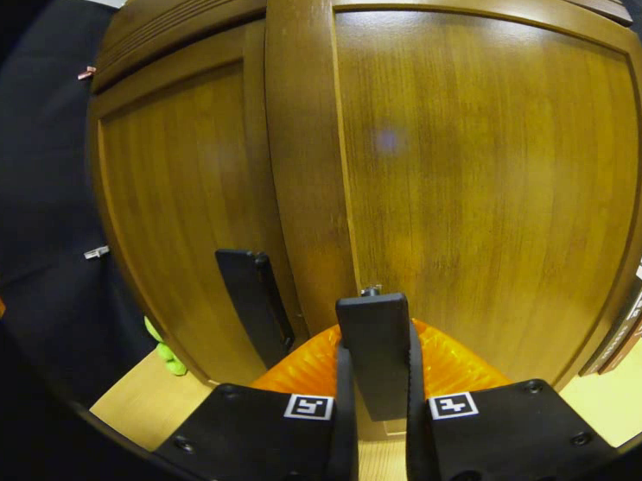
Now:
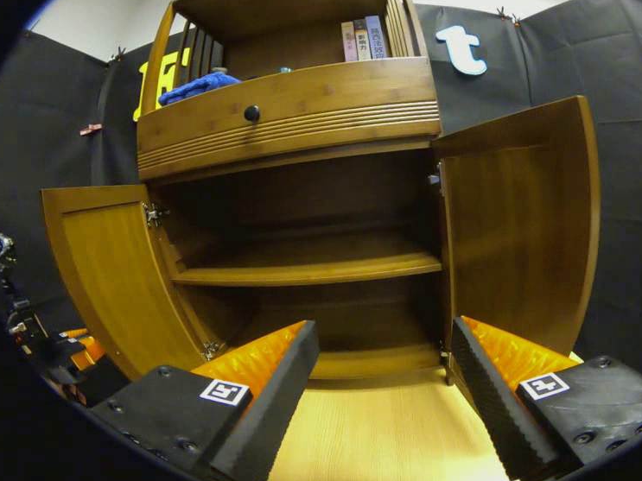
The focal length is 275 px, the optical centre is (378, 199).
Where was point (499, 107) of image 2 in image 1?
hidden
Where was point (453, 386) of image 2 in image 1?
hidden
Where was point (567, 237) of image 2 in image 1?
moved
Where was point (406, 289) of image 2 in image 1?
hidden
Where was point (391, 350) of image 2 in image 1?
hidden
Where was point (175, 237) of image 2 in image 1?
hidden
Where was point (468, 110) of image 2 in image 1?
hidden
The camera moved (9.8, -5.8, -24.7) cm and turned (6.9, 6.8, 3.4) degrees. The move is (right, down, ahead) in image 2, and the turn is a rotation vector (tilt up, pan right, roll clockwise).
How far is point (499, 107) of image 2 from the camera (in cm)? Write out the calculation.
In image 1: hidden, so can't triangulate
Depth by eye ≈ 99.5 cm
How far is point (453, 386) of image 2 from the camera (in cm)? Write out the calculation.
In image 1: hidden, so can't triangulate
Depth by eye ≈ 49.1 cm
